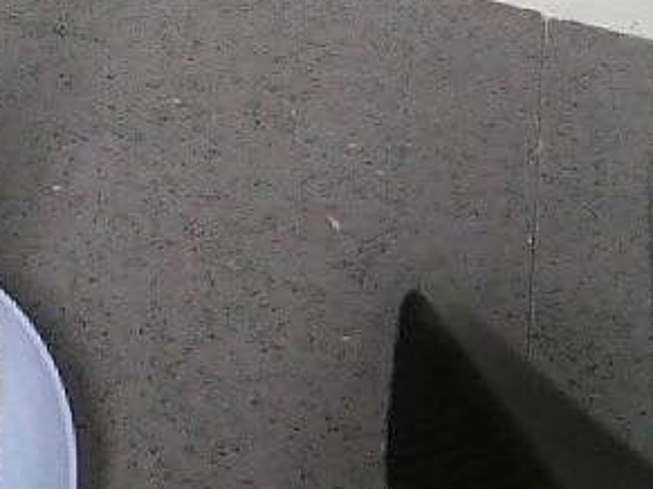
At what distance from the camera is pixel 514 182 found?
550 millimetres

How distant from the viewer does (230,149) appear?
20.92 inches

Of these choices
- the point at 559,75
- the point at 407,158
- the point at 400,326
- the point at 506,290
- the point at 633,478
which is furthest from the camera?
the point at 559,75

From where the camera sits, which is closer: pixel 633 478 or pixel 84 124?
pixel 633 478

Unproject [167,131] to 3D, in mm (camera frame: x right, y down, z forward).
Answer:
(-75, -53, 531)

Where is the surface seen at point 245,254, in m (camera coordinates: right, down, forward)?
(-0.035, 0.005, 0.495)

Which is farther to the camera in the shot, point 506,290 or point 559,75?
point 559,75

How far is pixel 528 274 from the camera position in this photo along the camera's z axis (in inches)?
20.34

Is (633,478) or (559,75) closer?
(633,478)

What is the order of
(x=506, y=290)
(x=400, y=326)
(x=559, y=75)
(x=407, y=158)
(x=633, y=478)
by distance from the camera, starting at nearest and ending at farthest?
(x=633, y=478)
(x=400, y=326)
(x=506, y=290)
(x=407, y=158)
(x=559, y=75)

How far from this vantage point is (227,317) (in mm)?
474

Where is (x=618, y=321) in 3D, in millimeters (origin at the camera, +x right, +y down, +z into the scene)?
(124, 31, 510)

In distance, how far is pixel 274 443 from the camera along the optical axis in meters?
0.44

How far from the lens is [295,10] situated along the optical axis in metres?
0.60

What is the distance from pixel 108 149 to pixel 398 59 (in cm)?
16.5

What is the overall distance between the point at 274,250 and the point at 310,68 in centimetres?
12.0

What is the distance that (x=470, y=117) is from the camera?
1.874 ft

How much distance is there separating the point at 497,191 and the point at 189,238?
0.492ft

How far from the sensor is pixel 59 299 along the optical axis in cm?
46.4

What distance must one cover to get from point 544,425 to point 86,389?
366 millimetres

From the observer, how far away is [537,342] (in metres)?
0.49

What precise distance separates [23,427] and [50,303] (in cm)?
6.9

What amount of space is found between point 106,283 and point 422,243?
14.3 centimetres
